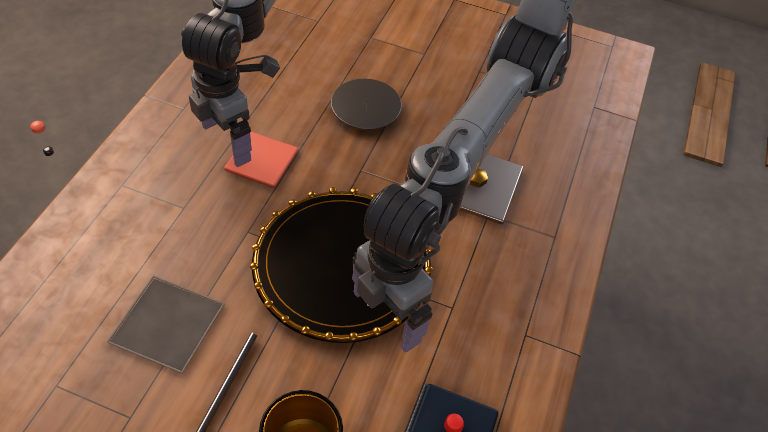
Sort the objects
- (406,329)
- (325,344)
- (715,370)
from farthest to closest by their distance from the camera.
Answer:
1. (715,370)
2. (325,344)
3. (406,329)

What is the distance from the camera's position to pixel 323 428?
1.016 m

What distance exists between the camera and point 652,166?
7.994ft

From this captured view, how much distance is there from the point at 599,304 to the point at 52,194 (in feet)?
5.404

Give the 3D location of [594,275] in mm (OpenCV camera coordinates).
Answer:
(349, 99, 1212)

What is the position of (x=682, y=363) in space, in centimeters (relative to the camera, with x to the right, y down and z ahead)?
(81.9, 40.5, 200.2)

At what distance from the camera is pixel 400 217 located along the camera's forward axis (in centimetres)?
78.9

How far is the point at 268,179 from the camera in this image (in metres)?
1.271

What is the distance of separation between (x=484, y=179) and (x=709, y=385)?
1.109 meters

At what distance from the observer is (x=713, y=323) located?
208.7cm

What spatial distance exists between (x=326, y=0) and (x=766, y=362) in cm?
153.6

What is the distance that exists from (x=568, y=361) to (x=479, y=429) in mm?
191

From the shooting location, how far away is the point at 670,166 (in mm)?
2443

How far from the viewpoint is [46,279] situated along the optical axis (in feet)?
3.715

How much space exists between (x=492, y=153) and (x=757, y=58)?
1.977m

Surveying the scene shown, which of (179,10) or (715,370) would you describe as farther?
(179,10)

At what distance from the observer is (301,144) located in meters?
1.338

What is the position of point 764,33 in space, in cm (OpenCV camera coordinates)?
(152.0, -72.9, 291.6)

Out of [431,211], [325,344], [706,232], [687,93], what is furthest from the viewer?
[687,93]

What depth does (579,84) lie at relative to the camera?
4.894 ft

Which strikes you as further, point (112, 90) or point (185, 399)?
point (112, 90)

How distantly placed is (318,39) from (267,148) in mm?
327

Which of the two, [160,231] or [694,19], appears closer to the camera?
[160,231]
